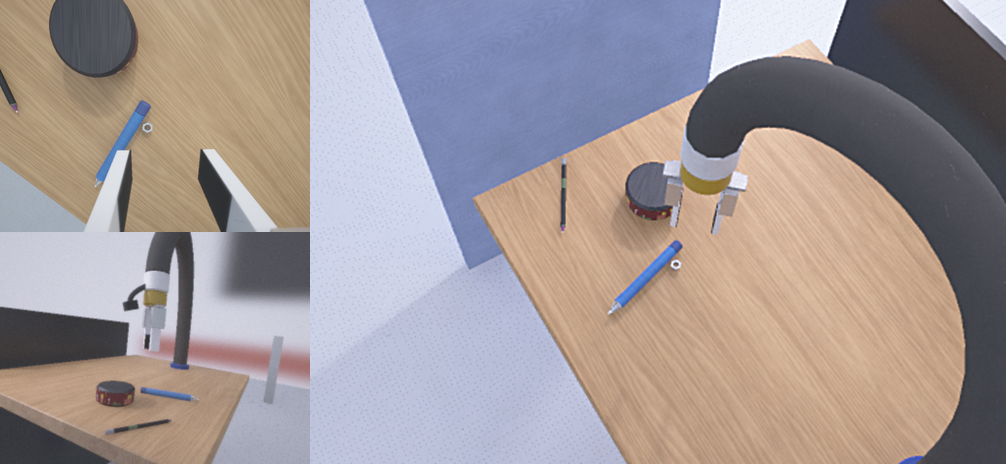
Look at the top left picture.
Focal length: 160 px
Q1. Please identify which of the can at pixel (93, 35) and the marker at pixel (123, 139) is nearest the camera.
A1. The can, it seems.

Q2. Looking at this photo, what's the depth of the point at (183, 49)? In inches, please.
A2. About 7.5 in.

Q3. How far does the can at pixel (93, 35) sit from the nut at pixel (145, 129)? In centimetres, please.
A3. I get 12.1 cm.

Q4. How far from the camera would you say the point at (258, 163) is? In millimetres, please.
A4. The depth is 236 mm.

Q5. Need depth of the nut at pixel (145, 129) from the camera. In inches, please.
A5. I'd estimate 8.4 in.

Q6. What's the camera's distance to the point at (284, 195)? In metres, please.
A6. I'd estimate 0.253 m.

